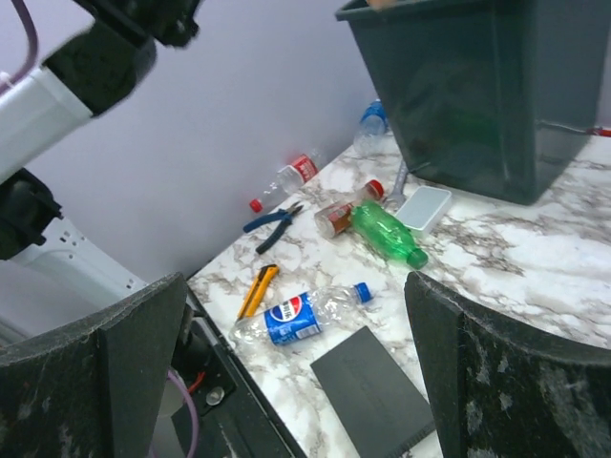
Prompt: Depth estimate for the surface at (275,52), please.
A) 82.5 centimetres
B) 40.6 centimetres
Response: A)

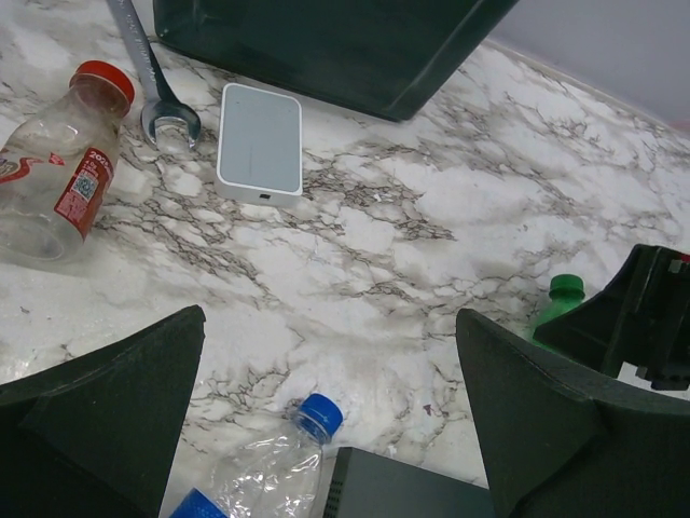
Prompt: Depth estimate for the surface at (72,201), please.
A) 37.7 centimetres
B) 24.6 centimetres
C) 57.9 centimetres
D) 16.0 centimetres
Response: B)

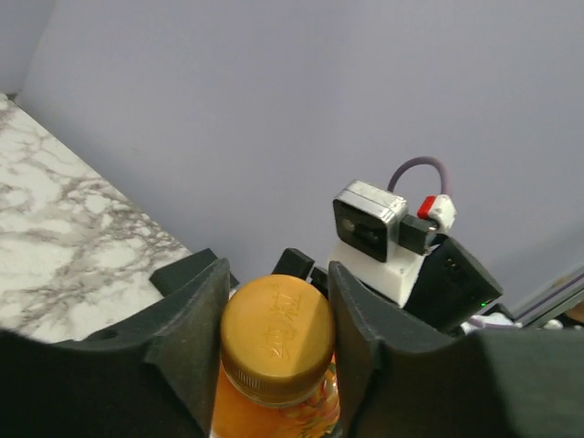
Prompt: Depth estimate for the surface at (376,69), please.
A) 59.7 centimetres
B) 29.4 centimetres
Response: A)

